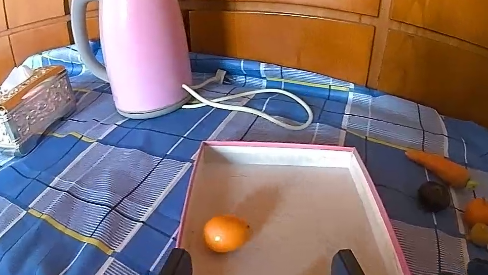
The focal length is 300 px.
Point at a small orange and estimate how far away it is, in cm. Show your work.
Pixel: (225, 232)
Edges: (204, 237), (249, 229)
Apparent span = sqrt((249 - 204)^2 + (237 - 229)^2) = 46 px
Actual span ≈ 4.0 cm
Distance = focal length * actual span / apparent span = 300 * 4.0 / 46 = 26.1 cm
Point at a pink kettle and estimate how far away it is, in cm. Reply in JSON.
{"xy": [145, 71], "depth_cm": 41.9}
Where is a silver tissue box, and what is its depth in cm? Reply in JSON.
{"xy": [14, 118], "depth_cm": 35.4}
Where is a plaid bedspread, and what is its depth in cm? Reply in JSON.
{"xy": [53, 235], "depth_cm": 26.5}
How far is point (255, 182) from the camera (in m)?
0.340
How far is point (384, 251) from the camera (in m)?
0.261
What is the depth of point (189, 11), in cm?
54.0
